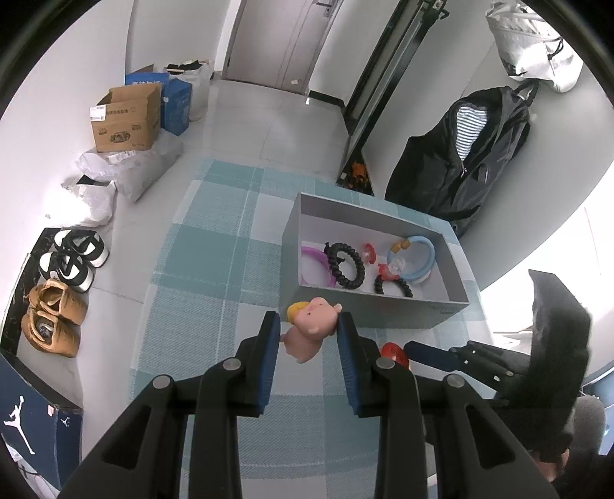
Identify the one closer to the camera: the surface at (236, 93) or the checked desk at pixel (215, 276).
checked desk at pixel (215, 276)
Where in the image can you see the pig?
(311, 332)
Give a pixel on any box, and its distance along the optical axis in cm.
(384, 313), 19.2cm
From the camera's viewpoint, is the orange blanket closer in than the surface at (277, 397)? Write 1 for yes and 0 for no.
not in view
